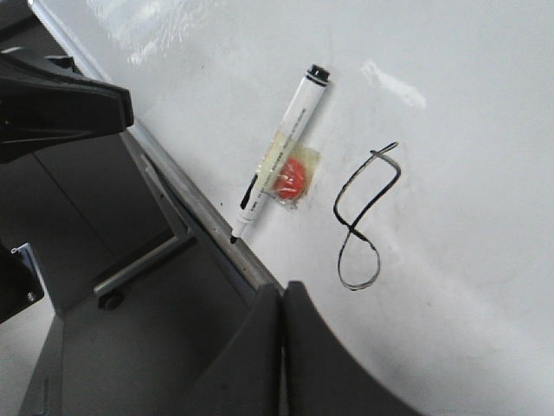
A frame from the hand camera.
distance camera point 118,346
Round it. The image puts point 118,346 at a depth of 129 centimeters.
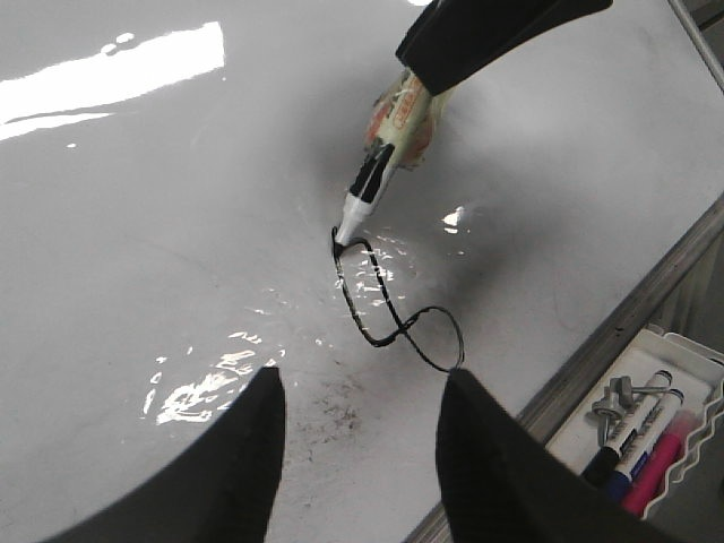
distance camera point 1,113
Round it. The image puts point 1,113 at a depth of 20 centimeters.
